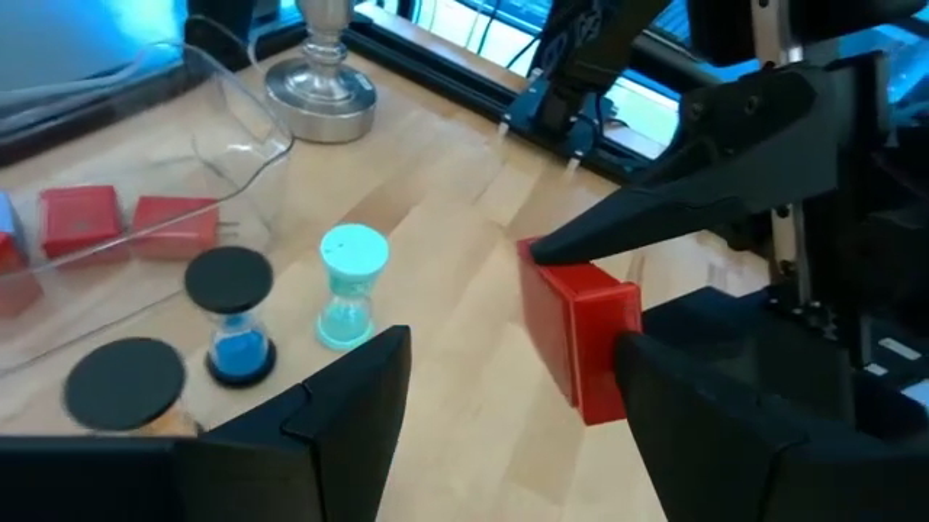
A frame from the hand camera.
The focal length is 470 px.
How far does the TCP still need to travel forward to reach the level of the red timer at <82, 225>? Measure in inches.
Approximately 9.1 in.
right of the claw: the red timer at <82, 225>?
no
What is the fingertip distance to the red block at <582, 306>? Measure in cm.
About 1.9 cm from the red block at <582, 306>.
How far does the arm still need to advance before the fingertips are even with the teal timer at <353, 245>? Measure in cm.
19.7 cm along the approach axis.
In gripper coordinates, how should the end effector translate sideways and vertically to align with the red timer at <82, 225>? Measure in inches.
The sideways and vertical offset from the gripper's axis to the red timer at <82, 225> is 11.6 in to the left and 1.3 in down.
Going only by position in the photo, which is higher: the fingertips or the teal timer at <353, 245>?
In the photo, the teal timer at <353, 245> appears higher than the fingertips.
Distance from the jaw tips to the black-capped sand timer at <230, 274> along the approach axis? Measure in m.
0.152 m.
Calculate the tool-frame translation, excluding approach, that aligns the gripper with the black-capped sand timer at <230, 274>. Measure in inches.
Move the gripper 5.8 in to the left and 1.6 in down.
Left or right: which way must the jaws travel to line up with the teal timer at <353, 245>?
Should be left.
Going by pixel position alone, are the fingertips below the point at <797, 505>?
No.
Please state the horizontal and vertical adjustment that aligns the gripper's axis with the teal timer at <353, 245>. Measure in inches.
The alignment correction needed for the teal timer at <353, 245> in the end effector's frame is 3.4 in to the left and 1.5 in down.
